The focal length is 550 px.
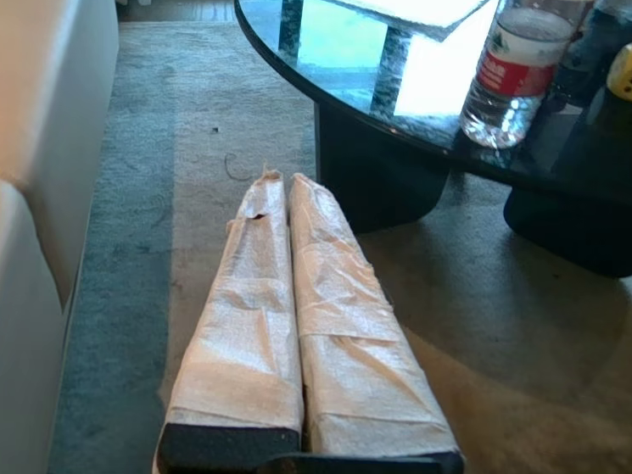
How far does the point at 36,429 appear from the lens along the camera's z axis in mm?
518

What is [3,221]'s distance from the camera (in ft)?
1.57

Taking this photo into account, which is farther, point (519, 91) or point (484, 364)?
point (484, 364)

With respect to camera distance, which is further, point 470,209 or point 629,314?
point 470,209

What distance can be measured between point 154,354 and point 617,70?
2.402ft

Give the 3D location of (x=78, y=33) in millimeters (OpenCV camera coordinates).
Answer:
(-351, -302, 763)

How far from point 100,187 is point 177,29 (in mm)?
743

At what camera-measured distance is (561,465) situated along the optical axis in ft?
2.72

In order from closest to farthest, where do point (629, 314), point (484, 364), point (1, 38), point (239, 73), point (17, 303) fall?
point (17, 303) < point (1, 38) < point (484, 364) < point (629, 314) < point (239, 73)

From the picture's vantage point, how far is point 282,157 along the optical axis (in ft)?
4.07

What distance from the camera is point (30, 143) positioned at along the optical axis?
21.90 inches

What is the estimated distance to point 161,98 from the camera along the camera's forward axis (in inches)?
53.58

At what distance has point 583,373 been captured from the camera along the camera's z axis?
0.94 meters

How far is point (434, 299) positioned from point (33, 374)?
690 millimetres

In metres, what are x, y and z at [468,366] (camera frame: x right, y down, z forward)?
(0.236, 0.205, 0.921)

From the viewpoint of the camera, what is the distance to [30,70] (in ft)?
2.04

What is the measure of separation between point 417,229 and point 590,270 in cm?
31.3

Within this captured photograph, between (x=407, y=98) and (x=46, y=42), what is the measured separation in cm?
46.4

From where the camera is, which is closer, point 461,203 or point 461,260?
point 461,260

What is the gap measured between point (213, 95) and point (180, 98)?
3.40 inches

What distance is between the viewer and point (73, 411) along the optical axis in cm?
77.5

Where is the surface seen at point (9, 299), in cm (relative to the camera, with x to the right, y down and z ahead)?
(-27.1, 5.6, 45.4)

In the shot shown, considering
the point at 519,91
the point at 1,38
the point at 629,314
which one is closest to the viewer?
the point at 519,91
